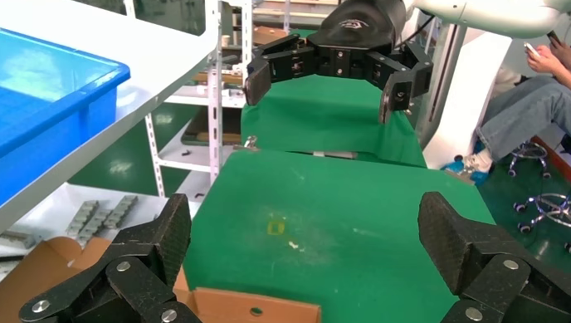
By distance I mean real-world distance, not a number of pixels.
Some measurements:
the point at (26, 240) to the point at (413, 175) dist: 88.9 centimetres
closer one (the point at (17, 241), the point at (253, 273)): the point at (253, 273)
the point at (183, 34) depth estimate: 74.4 centimetres
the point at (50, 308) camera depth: 8.9 centimetres
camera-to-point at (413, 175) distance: 88.9 centimetres
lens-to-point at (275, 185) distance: 81.4 centimetres
